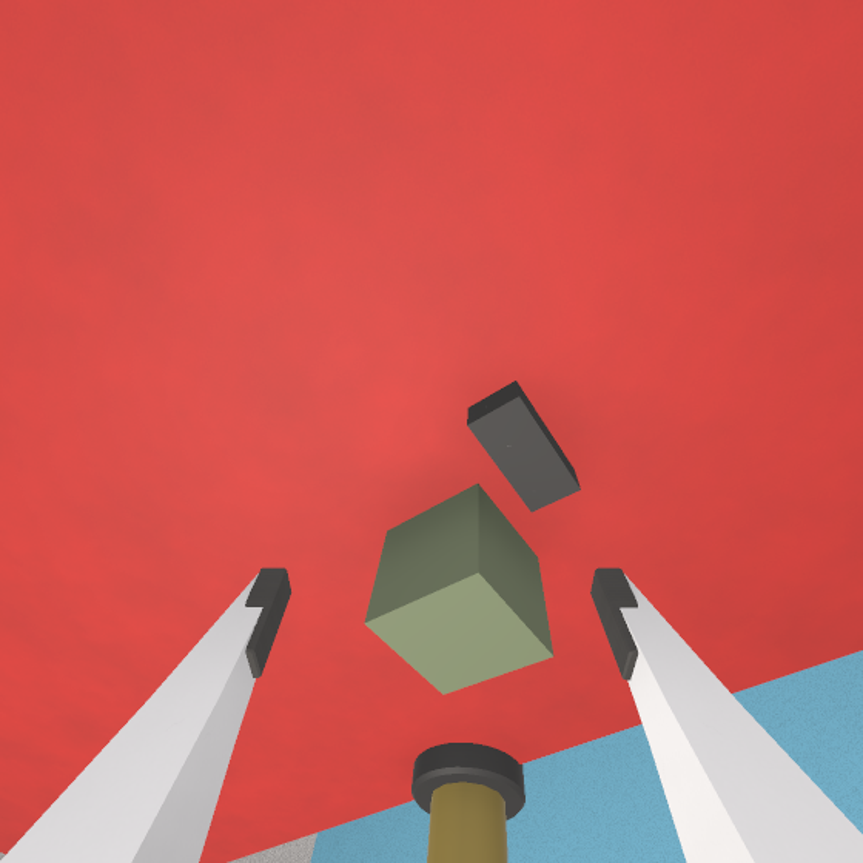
For a straight-on approach to the cube near (460, 594), shift the end effector 0.3in to the right and 1.7in down.
From where the picture was taken, point (116, 651) is about 13.3in away.
To line the gripper up with the block near (523, 447), it needs to move 1.5in to the right.
From the current fingertip position, point (805, 25) is reached by moving 4.4in to the right, 5.9in up and 3.2in forward.
